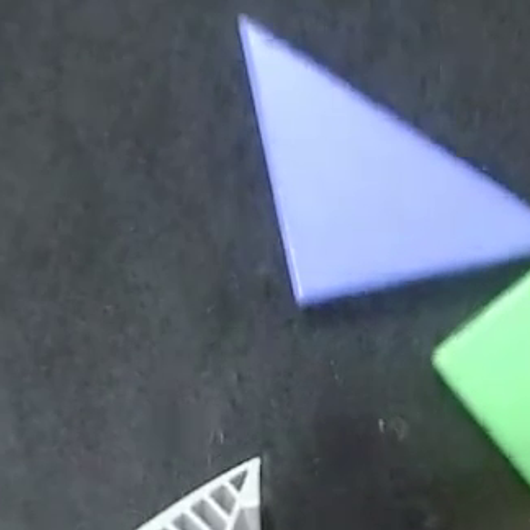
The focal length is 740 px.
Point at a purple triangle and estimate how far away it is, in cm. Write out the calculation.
Pixel: (378, 208)
Opposite edges: (295, 292), (406, 125)
Size in the image = √((406 - 295)² + (292 - 125)²) = 201 px
Actual size ≈ 3.5 cm
Depth = focal length × actual size / size in the image = 740 × 3.5 / 201 = 12.9 cm
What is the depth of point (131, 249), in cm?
13.5
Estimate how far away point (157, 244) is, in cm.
13.5
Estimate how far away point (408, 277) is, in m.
0.133
